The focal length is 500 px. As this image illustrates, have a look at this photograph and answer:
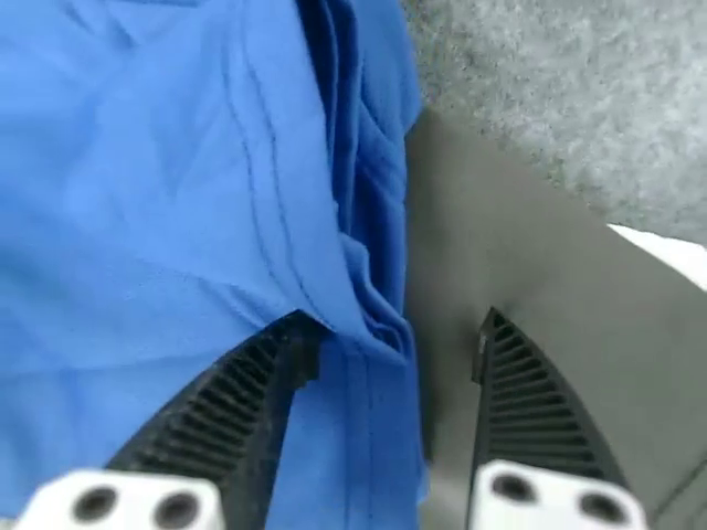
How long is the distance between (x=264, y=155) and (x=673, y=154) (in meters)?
0.132

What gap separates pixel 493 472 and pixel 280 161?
7.9 cm

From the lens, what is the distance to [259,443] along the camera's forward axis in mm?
93

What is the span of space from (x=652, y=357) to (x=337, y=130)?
11.7cm

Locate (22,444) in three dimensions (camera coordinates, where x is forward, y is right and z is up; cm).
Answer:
(16.4, -10.6, -6.1)

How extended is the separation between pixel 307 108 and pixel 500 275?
0.077 m

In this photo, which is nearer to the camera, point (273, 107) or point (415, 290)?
point (273, 107)

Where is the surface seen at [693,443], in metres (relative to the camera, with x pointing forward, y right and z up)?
(0.155, 0.107, -0.058)

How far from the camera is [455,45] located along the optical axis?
0.149 metres

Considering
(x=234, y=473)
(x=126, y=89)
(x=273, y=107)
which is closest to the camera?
(x=234, y=473)

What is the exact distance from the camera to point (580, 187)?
0.540 ft

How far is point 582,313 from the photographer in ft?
0.499

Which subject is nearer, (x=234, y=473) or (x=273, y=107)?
(x=234, y=473)

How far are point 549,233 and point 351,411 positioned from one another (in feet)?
0.261

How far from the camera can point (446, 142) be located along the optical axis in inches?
5.64

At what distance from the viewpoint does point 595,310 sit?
152 mm

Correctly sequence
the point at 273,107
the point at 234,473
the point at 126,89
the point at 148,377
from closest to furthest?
the point at 234,473 < the point at 273,107 < the point at 126,89 < the point at 148,377

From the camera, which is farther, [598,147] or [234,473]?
[598,147]

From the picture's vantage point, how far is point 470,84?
0.153 meters

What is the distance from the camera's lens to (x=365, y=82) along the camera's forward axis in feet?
0.414

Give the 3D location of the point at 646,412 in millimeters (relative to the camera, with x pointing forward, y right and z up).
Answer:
(155, 92, -48)

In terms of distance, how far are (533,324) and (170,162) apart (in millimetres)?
115

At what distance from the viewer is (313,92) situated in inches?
4.38
